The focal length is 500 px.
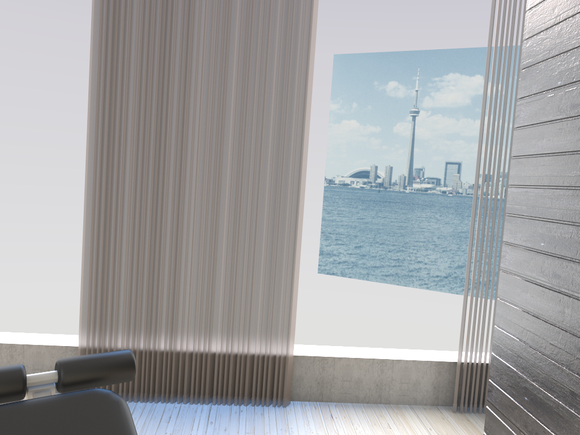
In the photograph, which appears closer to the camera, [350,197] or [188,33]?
[188,33]

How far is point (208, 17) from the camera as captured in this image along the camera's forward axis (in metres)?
2.53

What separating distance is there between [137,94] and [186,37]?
38 cm

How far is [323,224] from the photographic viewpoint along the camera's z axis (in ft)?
112

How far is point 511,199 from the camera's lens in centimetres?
221

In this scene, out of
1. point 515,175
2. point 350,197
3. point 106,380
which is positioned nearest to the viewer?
point 106,380

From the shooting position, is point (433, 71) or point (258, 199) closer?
point (258, 199)

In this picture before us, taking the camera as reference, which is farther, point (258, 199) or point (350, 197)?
point (350, 197)

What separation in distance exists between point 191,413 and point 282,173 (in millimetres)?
1320

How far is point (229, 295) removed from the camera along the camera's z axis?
105 inches

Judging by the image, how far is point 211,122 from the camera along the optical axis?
101 inches

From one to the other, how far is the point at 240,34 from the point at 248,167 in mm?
672

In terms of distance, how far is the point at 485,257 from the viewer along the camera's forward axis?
2.73 meters

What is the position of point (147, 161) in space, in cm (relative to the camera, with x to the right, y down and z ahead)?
(-72, -29, 255)

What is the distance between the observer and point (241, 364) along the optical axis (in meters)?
2.68

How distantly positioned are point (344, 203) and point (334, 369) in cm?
3076

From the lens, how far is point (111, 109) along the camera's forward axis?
2539mm

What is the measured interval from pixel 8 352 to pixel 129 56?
167 cm

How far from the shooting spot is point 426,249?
31.1m

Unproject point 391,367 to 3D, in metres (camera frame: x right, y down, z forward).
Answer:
(0.57, 0.85, 2.82)

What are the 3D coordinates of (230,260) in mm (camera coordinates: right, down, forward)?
(-315, 225, 2646)

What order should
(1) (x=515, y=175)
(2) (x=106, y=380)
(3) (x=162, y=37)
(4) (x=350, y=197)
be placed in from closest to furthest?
1. (2) (x=106, y=380)
2. (1) (x=515, y=175)
3. (3) (x=162, y=37)
4. (4) (x=350, y=197)

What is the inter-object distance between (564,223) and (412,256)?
30.5 m
